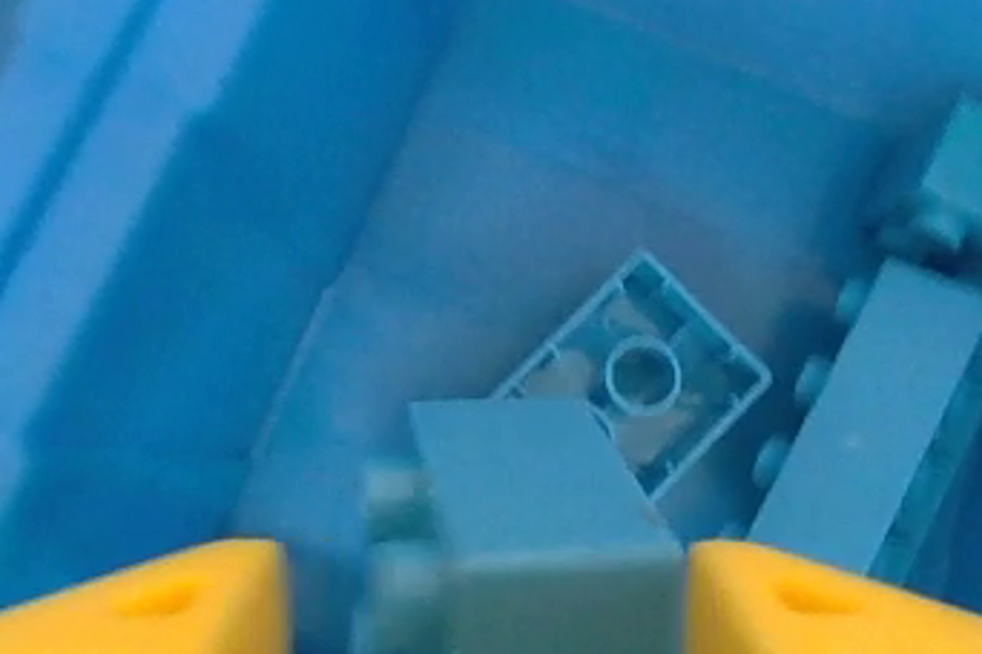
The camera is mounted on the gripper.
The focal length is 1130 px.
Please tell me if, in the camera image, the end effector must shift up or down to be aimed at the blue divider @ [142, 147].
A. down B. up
B
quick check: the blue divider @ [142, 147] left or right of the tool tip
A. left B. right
A
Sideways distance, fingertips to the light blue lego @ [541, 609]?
5 millimeters right
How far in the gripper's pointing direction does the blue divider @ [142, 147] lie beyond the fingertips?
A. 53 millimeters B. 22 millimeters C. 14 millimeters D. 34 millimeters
D
